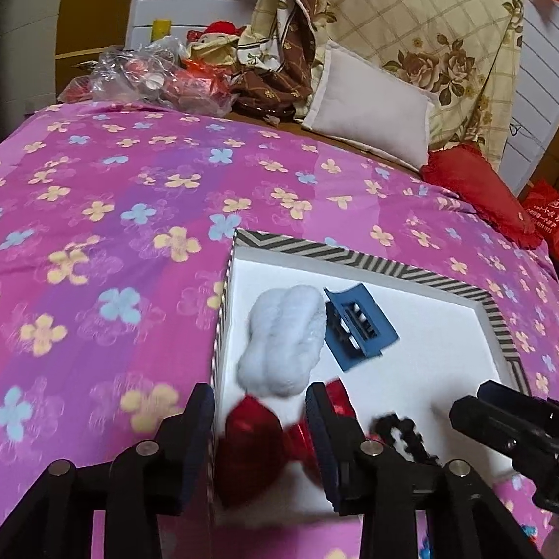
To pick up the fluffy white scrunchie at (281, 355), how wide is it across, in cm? About 5.1 cm.
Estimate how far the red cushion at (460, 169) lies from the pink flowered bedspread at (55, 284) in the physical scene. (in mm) It's about 958 mm.
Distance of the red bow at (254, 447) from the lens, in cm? About 16.5 cm.
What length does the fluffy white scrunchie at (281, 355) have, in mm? It's 83 mm long.
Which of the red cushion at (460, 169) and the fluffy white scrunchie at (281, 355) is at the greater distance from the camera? The red cushion is the more distant one.
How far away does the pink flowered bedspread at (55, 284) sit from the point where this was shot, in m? Somewhere near 0.224 m.
